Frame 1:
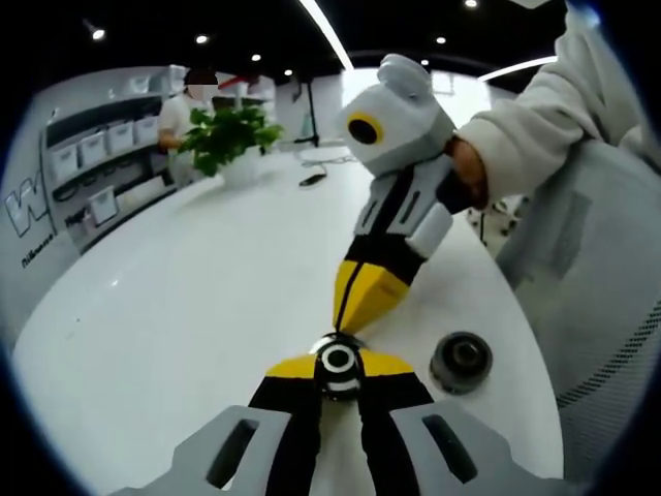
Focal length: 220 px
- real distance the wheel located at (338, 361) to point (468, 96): 567.7 centimeters
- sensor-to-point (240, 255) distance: 27.3 centimeters
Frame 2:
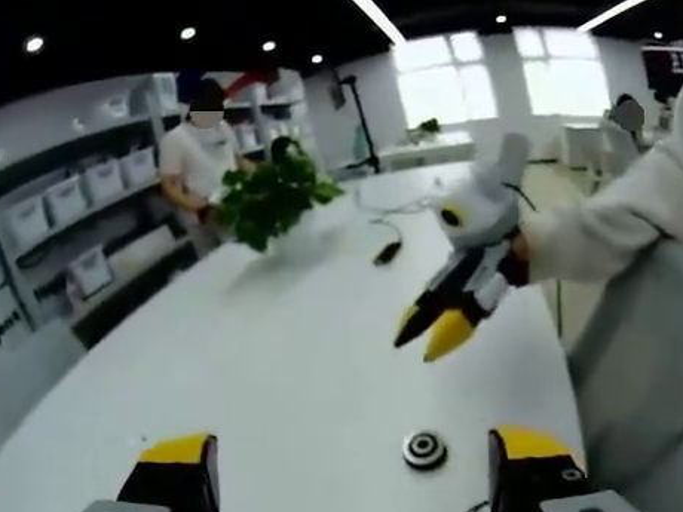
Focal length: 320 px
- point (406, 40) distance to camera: 417.7 centimeters
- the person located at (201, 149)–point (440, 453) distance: 162.8 centimeters
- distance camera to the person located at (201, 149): 144.5 centimeters
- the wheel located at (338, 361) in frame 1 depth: 12.4 centimeters
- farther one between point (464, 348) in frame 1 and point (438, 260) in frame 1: Point (438, 260) in frame 1
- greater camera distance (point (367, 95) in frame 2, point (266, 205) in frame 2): Point (367, 95) in frame 2
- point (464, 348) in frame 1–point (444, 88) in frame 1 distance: 552.9 centimeters
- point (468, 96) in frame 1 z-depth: 332.2 centimeters
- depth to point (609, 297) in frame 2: 26.2 centimeters
